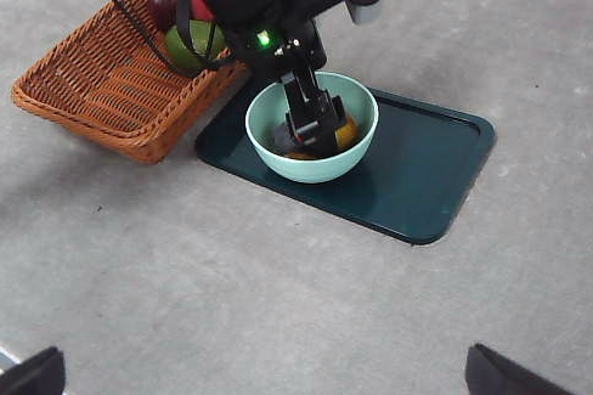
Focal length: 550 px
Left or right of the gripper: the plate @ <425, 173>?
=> Right.
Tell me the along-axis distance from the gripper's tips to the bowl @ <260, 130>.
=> 0.411 meters.
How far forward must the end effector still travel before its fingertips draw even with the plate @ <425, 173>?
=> 0.391 meters.
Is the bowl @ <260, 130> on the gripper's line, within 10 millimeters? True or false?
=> False.
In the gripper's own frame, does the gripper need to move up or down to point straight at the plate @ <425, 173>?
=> Down.
